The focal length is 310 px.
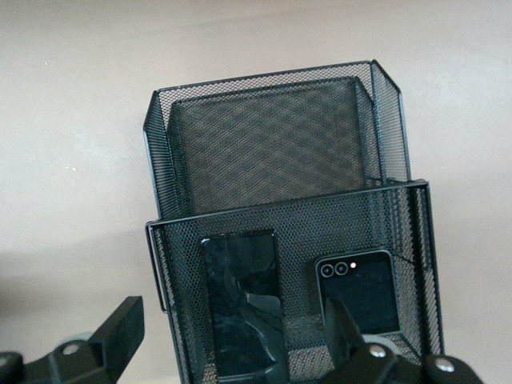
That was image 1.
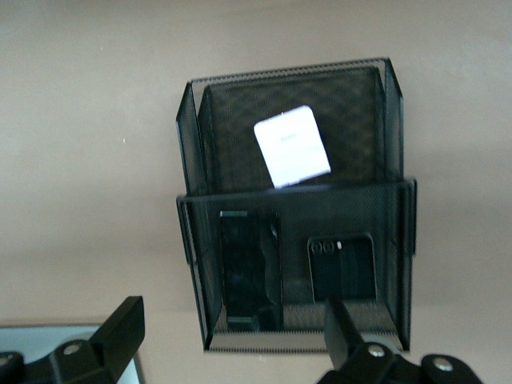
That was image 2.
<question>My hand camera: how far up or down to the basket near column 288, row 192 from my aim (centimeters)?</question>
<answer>up: 4.1cm</answer>
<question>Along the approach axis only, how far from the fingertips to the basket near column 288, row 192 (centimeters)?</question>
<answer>~17.2cm</answer>
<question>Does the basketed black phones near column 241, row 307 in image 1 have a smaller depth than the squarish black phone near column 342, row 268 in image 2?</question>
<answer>yes</answer>
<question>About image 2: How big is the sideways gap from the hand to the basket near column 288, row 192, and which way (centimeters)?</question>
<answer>right: 4.5cm</answer>
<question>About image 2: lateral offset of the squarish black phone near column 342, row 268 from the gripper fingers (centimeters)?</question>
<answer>right: 10.8cm</answer>
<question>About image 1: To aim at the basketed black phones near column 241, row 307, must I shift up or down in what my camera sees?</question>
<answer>down</answer>
